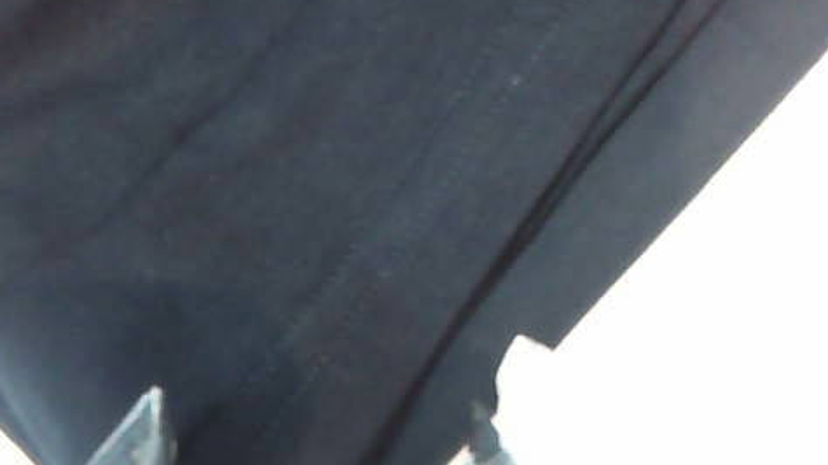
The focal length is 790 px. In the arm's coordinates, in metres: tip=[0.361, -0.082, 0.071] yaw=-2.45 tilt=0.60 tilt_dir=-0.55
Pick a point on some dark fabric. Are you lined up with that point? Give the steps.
Dark fabric: at (285, 44)
Going straight down, the gripper lands at: (379, 364)
Offset right in the picture ≈ -0.018 m
Offset up in the picture ≈ 0.052 m
Picture right, in the arm's axes = (cos(yaw), sin(yaw)) = (cos(-2.45), sin(-2.45)) = (-0.770, -0.638)
Picture up, in the arm's axes = (-sin(yaw), cos(yaw)) = (0.638, -0.770)
Move = offset right × picture right + offset up × picture up = -0.018 × (-0.770, -0.638) + 0.052 × (0.638, -0.770) = (0.047, -0.029) m
New position = tip + move = (0.361, -0.082) + (0.047, -0.029) = (0.408, -0.111) m
Length of the move = √(0.047² + (-0.029)²) = 0.055 m
Lined up (within 0.02 m)? 0.055 ≥ 0.02, so no
